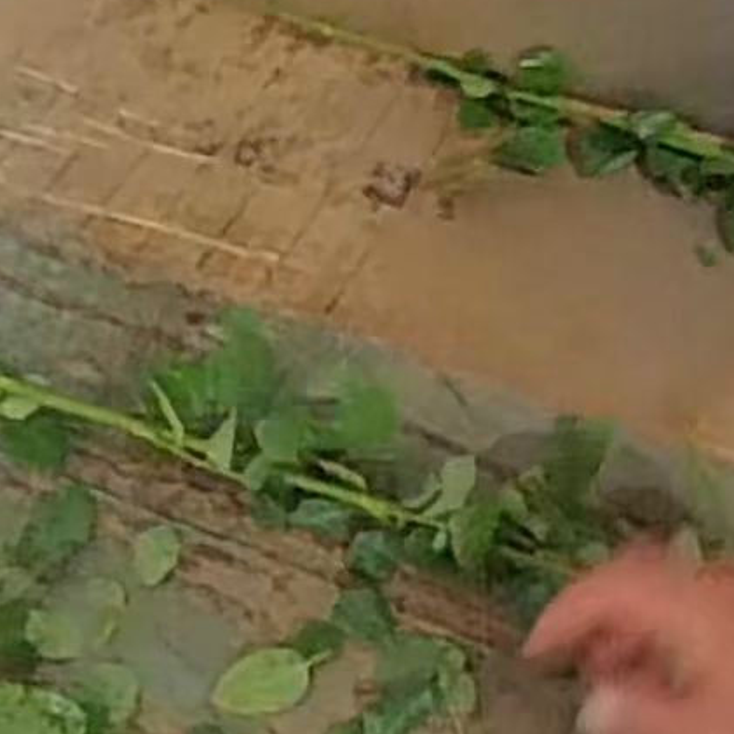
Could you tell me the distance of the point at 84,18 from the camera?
102.1cm

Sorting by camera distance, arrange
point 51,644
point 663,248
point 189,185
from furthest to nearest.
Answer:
point 189,185, point 663,248, point 51,644

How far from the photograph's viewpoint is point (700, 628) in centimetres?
47.9

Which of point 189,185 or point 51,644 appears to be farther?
point 189,185

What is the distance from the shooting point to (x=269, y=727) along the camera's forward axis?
26.21 inches

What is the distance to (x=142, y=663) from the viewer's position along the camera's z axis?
0.703m

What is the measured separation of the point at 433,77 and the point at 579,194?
16.2 cm

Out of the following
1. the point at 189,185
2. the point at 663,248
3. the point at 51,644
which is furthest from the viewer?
the point at 189,185

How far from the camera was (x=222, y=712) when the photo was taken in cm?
67.1

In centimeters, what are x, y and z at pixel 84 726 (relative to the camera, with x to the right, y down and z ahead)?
(-14.2, 18.1, 66.9)

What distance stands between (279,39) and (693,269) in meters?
0.373

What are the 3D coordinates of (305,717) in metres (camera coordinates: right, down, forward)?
(-0.030, 0.179, 0.666)

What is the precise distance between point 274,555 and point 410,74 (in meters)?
0.401

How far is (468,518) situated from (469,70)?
14.29 inches

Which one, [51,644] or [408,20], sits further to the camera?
[408,20]

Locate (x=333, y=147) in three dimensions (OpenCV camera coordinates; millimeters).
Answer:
(-23, -156, 914)

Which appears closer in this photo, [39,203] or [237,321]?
[237,321]

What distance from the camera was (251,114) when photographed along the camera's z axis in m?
0.947

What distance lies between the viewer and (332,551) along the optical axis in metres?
0.723

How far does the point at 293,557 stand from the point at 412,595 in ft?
0.239

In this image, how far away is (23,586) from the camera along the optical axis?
73.9 centimetres

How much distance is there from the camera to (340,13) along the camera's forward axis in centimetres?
99.0

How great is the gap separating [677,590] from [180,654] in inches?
12.16
